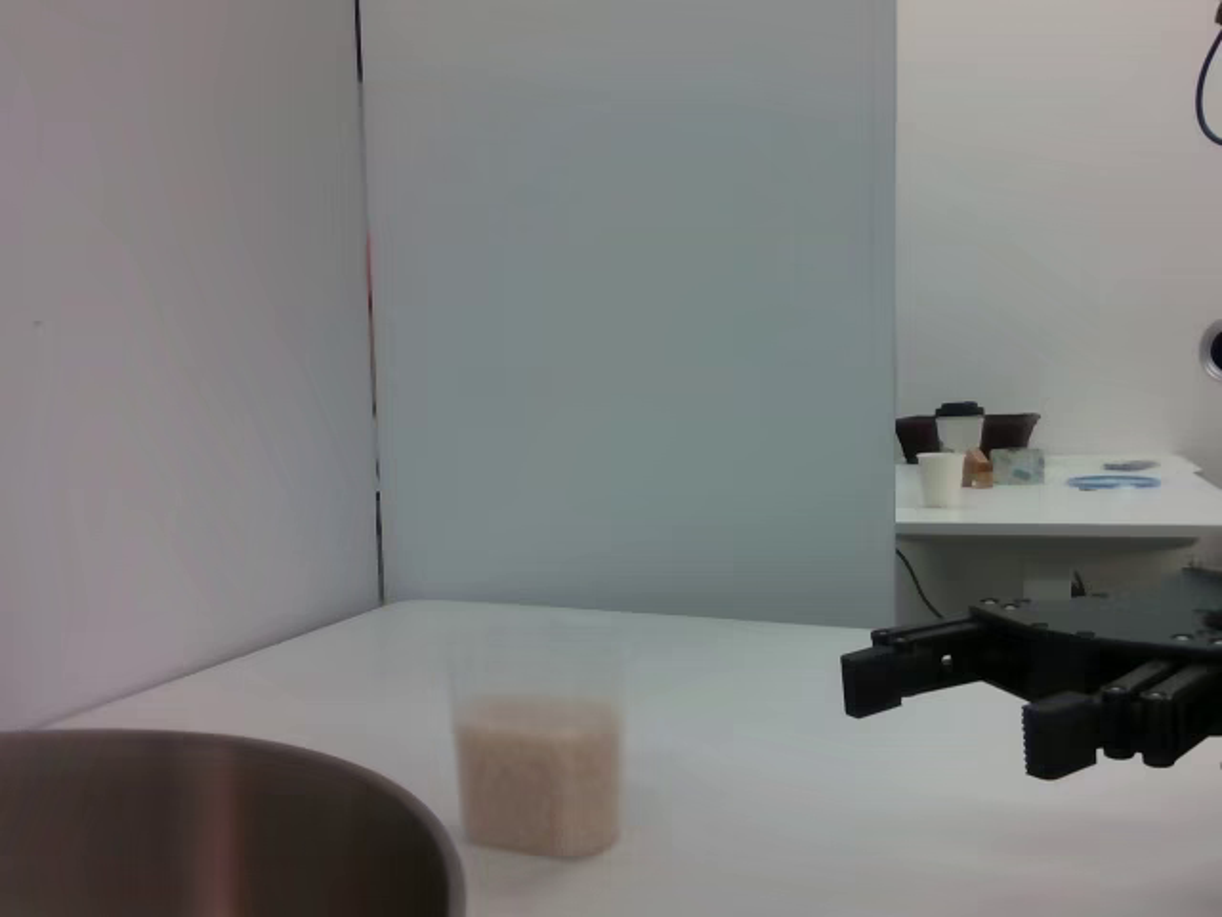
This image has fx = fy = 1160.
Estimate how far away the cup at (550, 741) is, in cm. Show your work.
Actual size ≈ 6.1 cm
Opposite edges: (455, 741), (621, 741)
Size in pixels = 621 − 455 = 166 px
Distance from the camera = focal length × actual size / size in pixels = 1160 × 6.1 / 166 = 42.6 cm
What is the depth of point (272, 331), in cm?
77.2
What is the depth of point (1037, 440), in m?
2.135
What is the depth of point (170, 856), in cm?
36.2
